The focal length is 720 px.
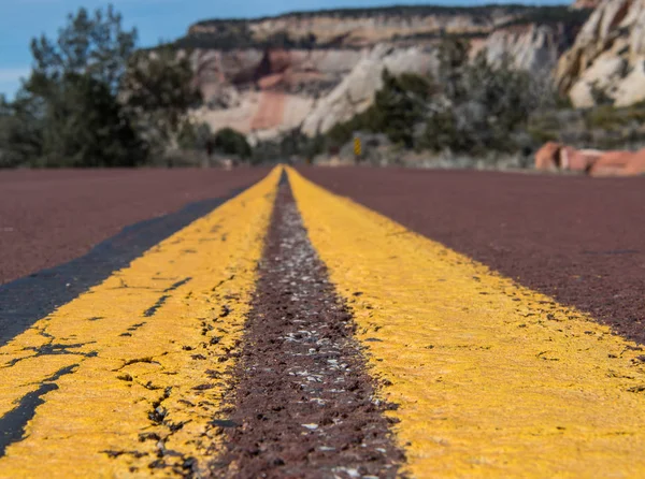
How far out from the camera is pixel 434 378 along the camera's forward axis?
1951 millimetres

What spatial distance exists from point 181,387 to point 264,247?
3.02 meters

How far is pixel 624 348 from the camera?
2.24 metres

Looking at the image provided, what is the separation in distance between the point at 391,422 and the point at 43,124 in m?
60.1

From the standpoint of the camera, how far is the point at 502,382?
191 centimetres

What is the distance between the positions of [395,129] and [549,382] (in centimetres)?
5795

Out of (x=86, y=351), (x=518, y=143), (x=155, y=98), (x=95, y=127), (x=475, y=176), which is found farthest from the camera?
(x=155, y=98)

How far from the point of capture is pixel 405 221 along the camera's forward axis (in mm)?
6820

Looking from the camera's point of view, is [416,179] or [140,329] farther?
[416,179]

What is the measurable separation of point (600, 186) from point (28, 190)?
410 inches

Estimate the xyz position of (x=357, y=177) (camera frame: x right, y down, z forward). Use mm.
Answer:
(947, -1676, 19547)

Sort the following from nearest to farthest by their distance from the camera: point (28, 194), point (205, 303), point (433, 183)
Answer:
point (205, 303)
point (28, 194)
point (433, 183)

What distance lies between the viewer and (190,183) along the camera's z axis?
17.5 meters

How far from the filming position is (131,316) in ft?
9.21

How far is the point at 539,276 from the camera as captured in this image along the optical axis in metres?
3.68

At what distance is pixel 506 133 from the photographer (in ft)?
124

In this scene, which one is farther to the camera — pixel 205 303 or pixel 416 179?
pixel 416 179

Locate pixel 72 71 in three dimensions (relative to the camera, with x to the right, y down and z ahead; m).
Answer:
(-20.92, -14.08, 60.34)

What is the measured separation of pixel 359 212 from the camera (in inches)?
312

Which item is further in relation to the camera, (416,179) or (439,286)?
(416,179)

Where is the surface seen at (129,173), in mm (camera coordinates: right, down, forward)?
(-7624, -2612, 28484)

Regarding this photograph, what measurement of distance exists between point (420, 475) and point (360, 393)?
49 cm

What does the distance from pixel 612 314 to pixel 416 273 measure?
117 cm
